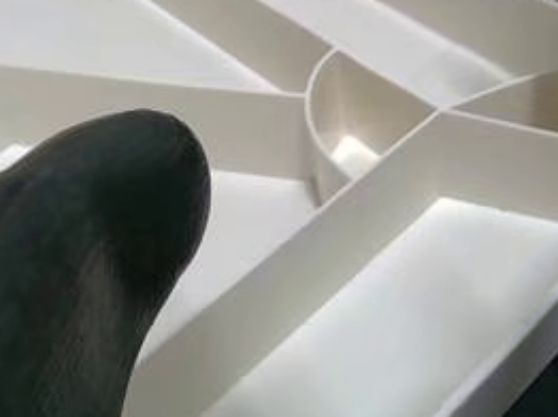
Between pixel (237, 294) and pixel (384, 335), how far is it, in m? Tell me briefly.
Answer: As the crow flies, pixel (384, 335) to pixel (237, 294) is 0.033 m.
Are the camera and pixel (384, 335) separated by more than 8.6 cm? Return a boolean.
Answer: True
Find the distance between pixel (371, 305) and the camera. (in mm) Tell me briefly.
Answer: In camera coordinates, pixel (371, 305) has a depth of 193 mm.
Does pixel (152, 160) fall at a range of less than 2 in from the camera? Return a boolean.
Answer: False
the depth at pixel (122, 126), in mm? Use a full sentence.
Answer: Seen from the camera, pixel (122, 126) lies at a depth of 93 mm.
